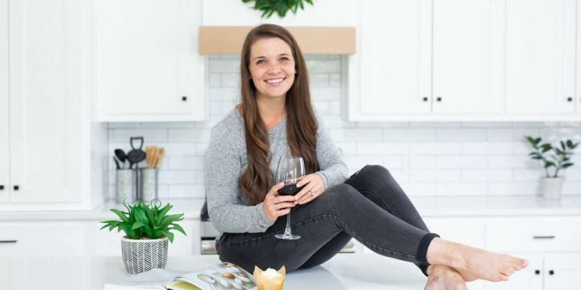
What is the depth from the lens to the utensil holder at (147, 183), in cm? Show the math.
Opposite edges: (148, 167), (147, 203)
Real size across the line of sight ≈ 22.2 cm
Size in pixels = √((148 - 147)² + (203 - 167)²) = 36 px
Focal length ≈ 630 px
Distance = focal length · real size / size in pixels = 630 · 22.2 / 36 = 388.5 cm
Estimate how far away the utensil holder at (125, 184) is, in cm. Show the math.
Opposite edges: (125, 168), (125, 203)
Real size across the line of sight ≈ 20.6 cm
Size in pixels = 203 - 168 = 35 px
Distance = focal length · real size / size in pixels = 630 · 20.6 / 35 = 370.8 cm
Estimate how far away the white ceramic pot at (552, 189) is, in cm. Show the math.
Opposite edges: (540, 188), (562, 188)
Real size across the line of sight ≈ 13.9 cm
Size in pixels = 562 - 540 = 22 px
Distance = focal length · real size / size in pixels = 630 · 13.9 / 22 = 398.0 cm
